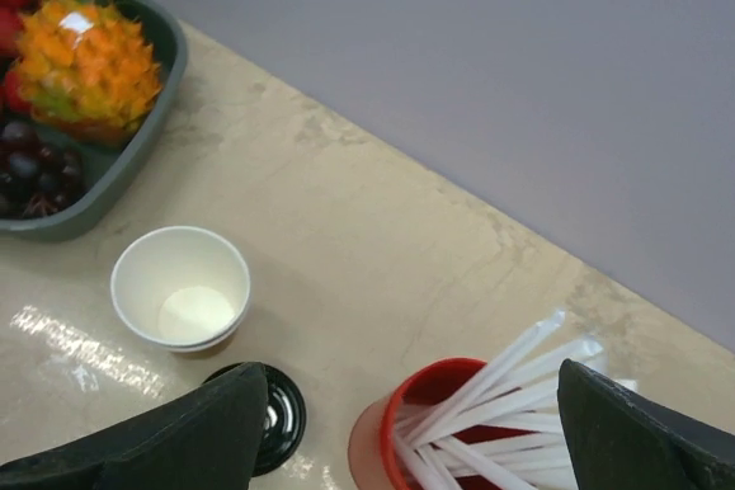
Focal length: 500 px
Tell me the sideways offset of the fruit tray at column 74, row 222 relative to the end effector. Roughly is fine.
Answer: 27 centimeters left
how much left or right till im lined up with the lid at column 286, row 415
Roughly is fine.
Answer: 10 centimeters left
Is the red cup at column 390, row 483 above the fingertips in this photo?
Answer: no
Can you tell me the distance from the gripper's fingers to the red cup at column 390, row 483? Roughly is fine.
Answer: about 20 centimeters
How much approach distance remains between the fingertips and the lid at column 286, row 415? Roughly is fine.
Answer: about 11 centimeters
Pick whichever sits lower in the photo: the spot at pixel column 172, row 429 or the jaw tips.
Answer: the spot at pixel column 172, row 429
